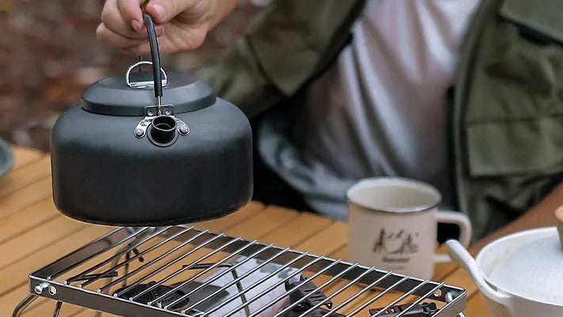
The black camping kettle is roughly 0.5 feet across.
The range from the camera to the black camping kettle is 4.2 feet.
Side to side, the width of the white ceramic mug is about 0.4 feet.
Judging from the image, the kettle lid is about 0.3 feet long.
The range from the camera to the white ceramic mug is 5.3 feet.
As the crow flies, the kettle lid seen at (143, 93) to the white ceramic mug seen at (399, 225) is 1.3 feet.
